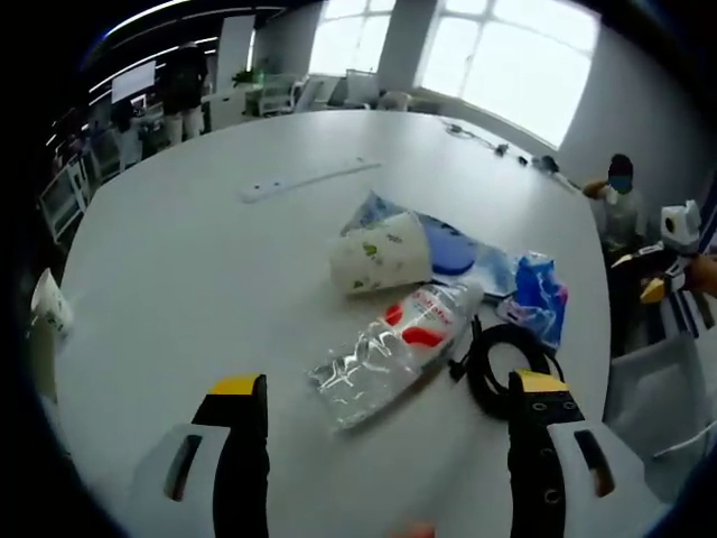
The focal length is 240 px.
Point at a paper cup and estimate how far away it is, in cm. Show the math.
Location: (384, 254)
Opposite edges: (331, 262), (428, 244)
Size in the image = √((428 − 331)² + (262 − 244)²) = 99 px
True size ≈ 8.1 cm
Depth = focal length × true size ÷ size in the image = 240 × 8.1 ÷ 99 = 19.6 cm
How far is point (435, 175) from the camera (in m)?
0.49
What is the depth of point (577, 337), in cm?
25.0
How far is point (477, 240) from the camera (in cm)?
34.6
